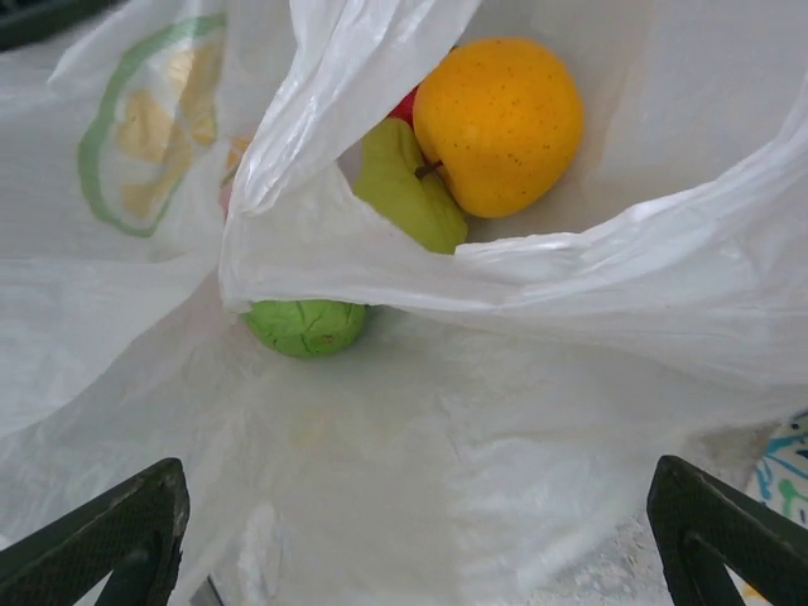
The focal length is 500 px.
Question: If you packed items into a bag while scanning the picture left to right, would the yellow-orange fruit @ column 499, row 120 go in after the green fruit @ column 308, row 326?
Answer: yes

Question: If this photo were printed on thin paper, held up to a light and viewed from the back, on which side would the plate @ column 783, row 467 be: right or left?
Answer: left

Question: Splitting the picture with one vertical line so the yellow-orange fruit @ column 499, row 120 and the green fruit @ column 308, row 326 land on different sides, which side gets the yellow-orange fruit @ column 499, row 120: right or left?
Answer: right

Question: Panning which way, right or left, would be sensible if you want the plate @ column 783, row 467 centred in the shot?
Answer: right

